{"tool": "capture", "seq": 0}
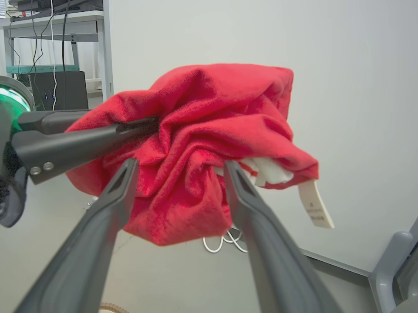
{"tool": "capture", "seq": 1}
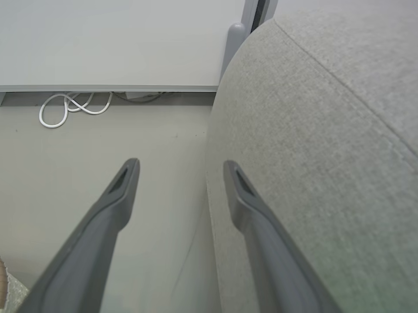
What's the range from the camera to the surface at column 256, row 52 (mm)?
203 mm.
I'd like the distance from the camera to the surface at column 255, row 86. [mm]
182 mm.
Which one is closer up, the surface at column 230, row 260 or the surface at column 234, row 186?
The surface at column 234, row 186.
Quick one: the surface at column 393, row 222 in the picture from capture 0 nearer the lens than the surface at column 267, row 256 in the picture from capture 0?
No.
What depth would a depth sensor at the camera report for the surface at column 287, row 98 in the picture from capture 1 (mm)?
147 mm.
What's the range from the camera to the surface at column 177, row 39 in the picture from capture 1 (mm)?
491 mm.
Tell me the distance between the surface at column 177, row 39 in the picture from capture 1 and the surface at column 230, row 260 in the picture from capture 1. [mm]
484 mm.
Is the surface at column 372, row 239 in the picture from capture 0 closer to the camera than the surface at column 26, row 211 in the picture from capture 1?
No.
